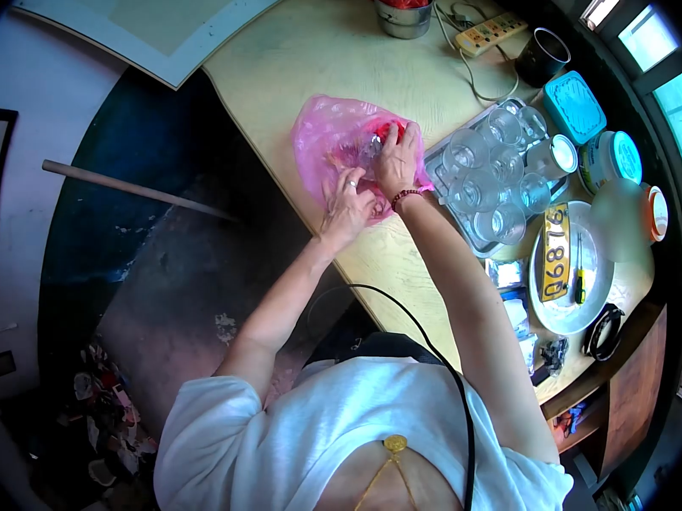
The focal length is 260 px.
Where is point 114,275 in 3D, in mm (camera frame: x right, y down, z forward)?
(-1856, 173, 1563)

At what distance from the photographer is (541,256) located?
442 mm

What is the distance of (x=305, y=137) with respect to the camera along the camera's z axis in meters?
0.443

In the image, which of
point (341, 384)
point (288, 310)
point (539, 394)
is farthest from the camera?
point (539, 394)

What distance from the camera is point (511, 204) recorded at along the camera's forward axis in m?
0.415

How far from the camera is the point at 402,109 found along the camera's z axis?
1.667 ft

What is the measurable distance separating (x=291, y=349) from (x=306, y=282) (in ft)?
3.959

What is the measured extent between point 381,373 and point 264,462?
6.79 inches

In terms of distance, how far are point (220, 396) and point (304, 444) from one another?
0.095m

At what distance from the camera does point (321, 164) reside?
1.625 ft

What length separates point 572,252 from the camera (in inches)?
17.94

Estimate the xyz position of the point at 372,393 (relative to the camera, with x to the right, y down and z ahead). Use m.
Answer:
(0.036, 0.151, 0.258)

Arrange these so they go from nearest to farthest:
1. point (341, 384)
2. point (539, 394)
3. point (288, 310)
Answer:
1. point (341, 384)
2. point (288, 310)
3. point (539, 394)

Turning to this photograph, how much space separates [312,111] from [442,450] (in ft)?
1.707

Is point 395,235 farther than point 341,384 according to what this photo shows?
Yes

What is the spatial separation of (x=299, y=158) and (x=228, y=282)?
1.316 metres

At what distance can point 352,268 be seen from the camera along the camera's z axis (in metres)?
0.572

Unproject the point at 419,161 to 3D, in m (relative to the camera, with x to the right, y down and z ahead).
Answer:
(0.143, -0.170, 0.442)

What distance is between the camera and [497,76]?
43.5 cm

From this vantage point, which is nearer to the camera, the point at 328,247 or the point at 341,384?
the point at 341,384

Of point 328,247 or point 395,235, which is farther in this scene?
point 395,235

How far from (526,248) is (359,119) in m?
0.449

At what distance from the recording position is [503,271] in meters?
0.477
